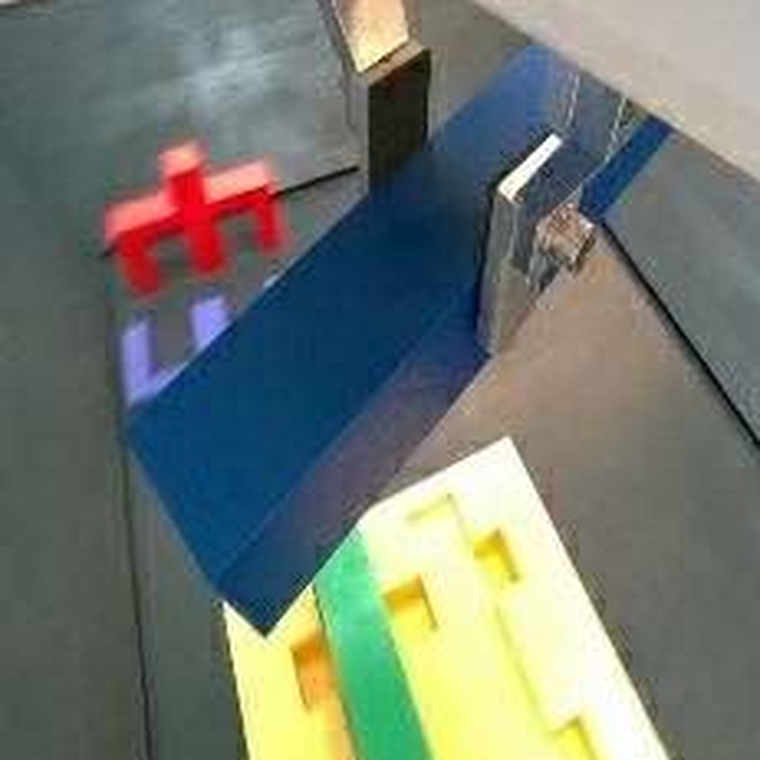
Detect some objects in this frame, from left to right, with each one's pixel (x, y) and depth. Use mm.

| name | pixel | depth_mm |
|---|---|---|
| red plastic block | [189, 205] | 510 |
| purple plastic block | [208, 317] | 494 |

